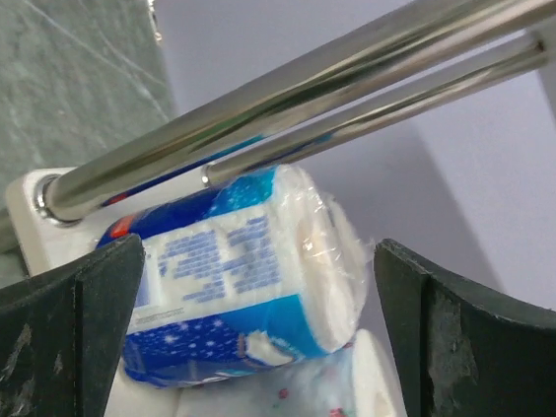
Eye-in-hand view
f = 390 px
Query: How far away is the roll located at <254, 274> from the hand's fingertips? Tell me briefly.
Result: The gap between the jaw tips and the roll located at <254, 274> is about 2.0cm.
